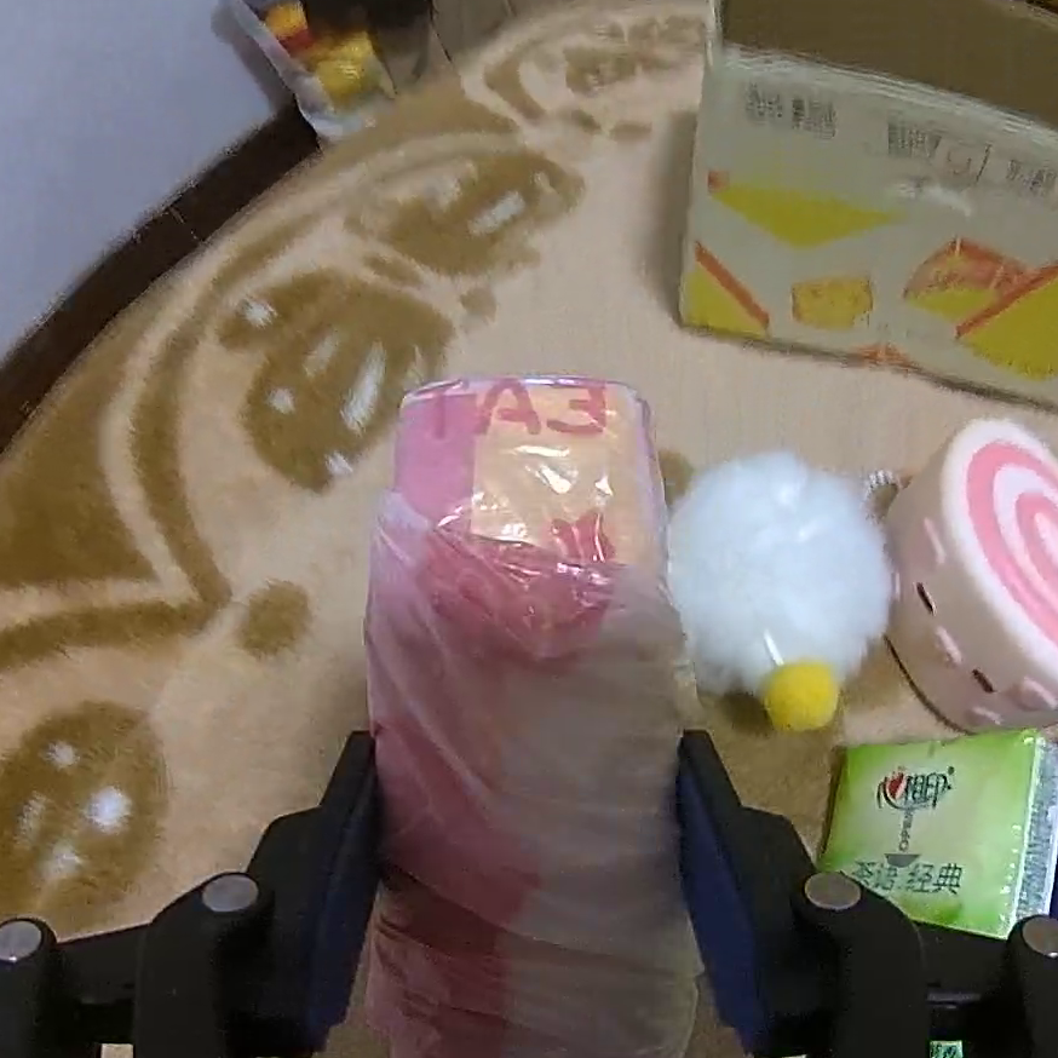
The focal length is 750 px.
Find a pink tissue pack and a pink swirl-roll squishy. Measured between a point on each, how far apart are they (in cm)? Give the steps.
Pink tissue pack: pixel (529, 989), depth ≈ 9.1 cm
Pink swirl-roll squishy: pixel (1021, 617), depth ≈ 14.3 cm
Difference across the image ≈ 12.1 cm
Depth difference = 14.3 - 9.1 = 5.2 cm
Total distance = sqrt(difference across the image^2 + depth difference^2) = sqrt(12.1^2 + 5.2^2) = 13.2 cm
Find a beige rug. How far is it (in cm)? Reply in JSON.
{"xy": [119, 667], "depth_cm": 21.2}
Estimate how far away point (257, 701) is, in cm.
19.1
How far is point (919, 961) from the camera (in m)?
0.06
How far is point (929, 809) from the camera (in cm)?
13.8
